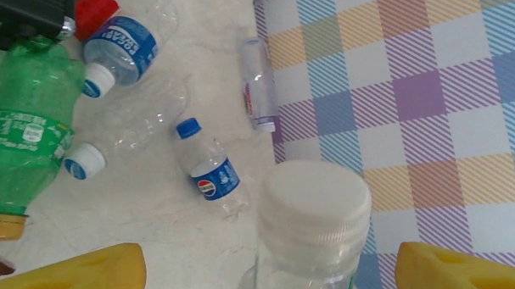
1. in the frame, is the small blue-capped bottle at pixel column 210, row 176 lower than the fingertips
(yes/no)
No.
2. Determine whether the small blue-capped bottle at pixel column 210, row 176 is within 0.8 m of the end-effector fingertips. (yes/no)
yes
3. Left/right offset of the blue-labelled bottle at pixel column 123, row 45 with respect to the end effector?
The lateral shift required before the jaws line up with the blue-labelled bottle at pixel column 123, row 45 is 0.146 m to the left.
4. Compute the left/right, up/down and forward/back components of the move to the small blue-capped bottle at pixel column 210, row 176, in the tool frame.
Using the gripper's own axes, the move from the fingertips to the small blue-capped bottle at pixel column 210, row 176 is 0.075 m to the left, 0.176 m down and 0.312 m forward.
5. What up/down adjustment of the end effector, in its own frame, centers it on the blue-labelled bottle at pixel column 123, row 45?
The gripper's vertical error to the blue-labelled bottle at pixel column 123, row 45, expressed in its own frame, is 0.006 m up.
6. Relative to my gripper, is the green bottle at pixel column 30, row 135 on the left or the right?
The side of the gripper that the green bottle at pixel column 30, row 135 is on is the left.
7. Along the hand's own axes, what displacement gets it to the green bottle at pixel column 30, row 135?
Measured from the fingertips in the gripper's frame, the green bottle at pixel column 30, row 135 lies 0.178 m to the left, 0.036 m down and 0.154 m forward.
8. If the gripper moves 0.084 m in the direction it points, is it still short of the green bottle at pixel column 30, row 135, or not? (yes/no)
yes
